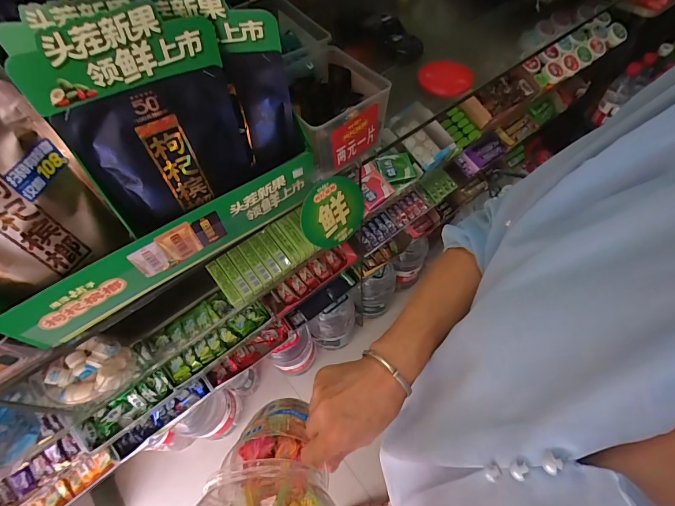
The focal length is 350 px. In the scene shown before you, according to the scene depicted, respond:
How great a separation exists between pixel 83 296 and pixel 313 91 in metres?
0.42

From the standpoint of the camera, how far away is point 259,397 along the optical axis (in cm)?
125.7

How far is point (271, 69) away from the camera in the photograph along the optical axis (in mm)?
372

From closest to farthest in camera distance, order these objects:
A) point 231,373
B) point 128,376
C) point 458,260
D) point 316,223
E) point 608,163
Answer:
point 608,163 < point 458,260 < point 316,223 < point 128,376 < point 231,373

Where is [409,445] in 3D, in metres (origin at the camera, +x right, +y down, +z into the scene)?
(0.071, 0.188, 0.344)

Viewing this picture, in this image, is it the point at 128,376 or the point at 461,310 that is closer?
the point at 461,310

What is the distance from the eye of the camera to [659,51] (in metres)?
0.95

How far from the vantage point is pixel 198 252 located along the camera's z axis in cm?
48.4

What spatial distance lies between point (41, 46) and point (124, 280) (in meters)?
0.26

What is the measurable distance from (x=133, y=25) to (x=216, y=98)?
0.10 meters

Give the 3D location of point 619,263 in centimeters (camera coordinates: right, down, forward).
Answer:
(13.9, 0.5, 17.3)

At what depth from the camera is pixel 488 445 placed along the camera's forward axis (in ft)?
0.68

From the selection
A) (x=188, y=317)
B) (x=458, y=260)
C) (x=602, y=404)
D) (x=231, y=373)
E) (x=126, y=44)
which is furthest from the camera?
(x=231, y=373)

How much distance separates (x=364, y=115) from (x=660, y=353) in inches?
17.72

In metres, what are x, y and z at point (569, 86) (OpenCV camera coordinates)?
(0.694, -0.497, 1.051)

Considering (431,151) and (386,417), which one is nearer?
(386,417)

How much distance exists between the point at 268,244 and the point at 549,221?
509 mm

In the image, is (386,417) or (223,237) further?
(223,237)

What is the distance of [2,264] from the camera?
1.198 ft

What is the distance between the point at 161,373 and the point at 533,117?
3.786 feet

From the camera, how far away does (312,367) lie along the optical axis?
51.04 inches

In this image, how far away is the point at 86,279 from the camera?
1.318 feet

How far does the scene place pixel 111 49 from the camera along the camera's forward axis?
28.4 centimetres
